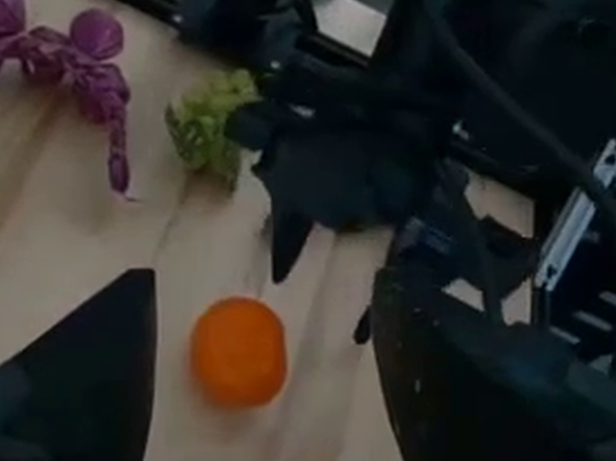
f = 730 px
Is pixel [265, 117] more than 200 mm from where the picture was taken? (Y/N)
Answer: Y
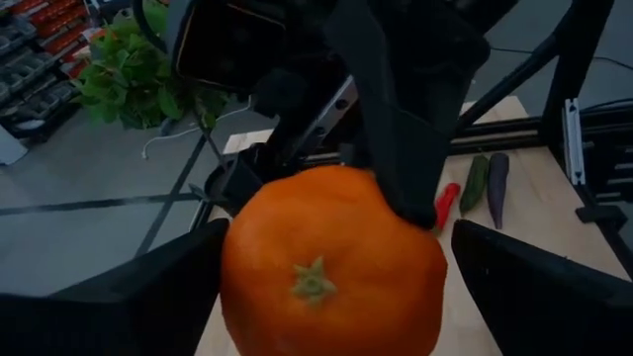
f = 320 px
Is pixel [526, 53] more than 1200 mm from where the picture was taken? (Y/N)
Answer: Y
